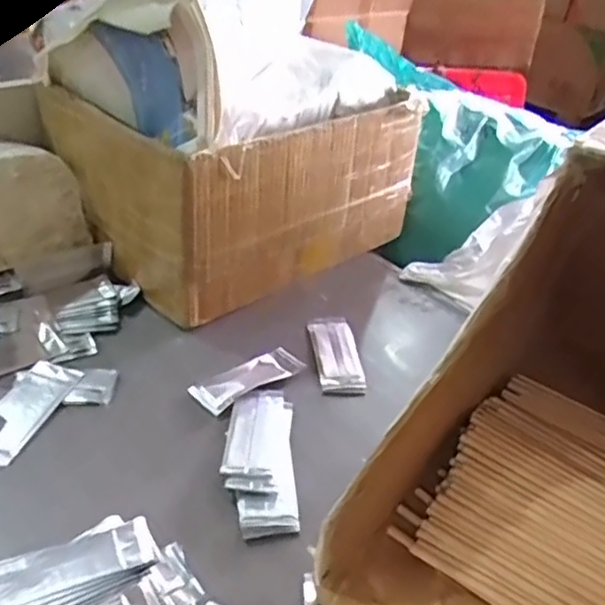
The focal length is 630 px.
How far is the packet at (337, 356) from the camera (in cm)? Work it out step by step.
Opposite edges: (327, 318), (346, 395)
Physical size ≈ 9.2 cm
Size in the image = sqrt((346 - 327)^2 + (395 - 318)^2) = 79 px
Depth = focal length * physical size / size in the image = 630 * 9.2 / 79 = 73.4 cm
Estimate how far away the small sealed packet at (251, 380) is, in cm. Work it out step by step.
Opposite edges: (199, 404), (299, 360)
Physical size ≈ 11.7 cm
Size in the image = sqrt((299 - 199)^2 + (404 - 360)^2) = 109 px
Depth = focal length * physical size / size in the image = 630 * 11.7 / 109 = 67.6 cm
